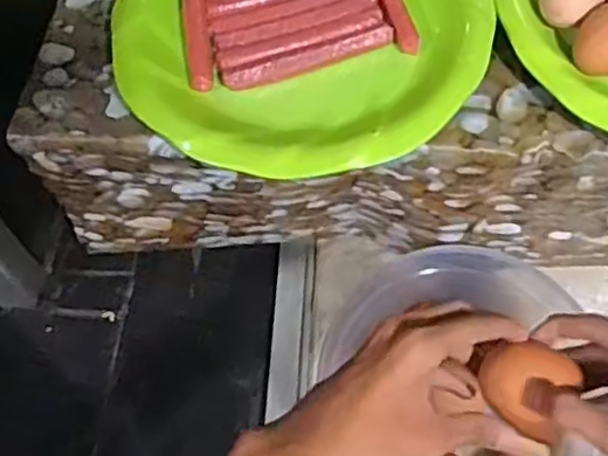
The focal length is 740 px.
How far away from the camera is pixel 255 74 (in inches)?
17.89

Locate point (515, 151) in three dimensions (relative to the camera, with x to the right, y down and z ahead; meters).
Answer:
(0.128, -0.047, 0.436)

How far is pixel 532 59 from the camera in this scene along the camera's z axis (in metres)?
0.440

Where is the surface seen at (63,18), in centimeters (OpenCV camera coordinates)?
(-16.4, -14.5, 50.1)

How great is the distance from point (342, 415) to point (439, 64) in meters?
0.209

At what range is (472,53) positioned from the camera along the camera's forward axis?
44.3 cm

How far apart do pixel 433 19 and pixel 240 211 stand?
19.7 centimetres

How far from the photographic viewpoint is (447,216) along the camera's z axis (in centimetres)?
51.1

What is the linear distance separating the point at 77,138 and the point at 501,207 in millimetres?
282

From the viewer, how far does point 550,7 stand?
0.447 meters

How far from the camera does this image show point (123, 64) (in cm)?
45.5

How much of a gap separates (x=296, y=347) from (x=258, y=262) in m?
0.086

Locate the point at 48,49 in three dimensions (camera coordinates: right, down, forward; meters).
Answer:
(-0.169, -0.120, 0.488)

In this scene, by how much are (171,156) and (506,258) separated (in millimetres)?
268

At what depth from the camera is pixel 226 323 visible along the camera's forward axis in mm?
652

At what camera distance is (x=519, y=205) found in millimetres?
499

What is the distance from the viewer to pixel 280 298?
24.70 inches

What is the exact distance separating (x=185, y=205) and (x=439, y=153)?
192mm
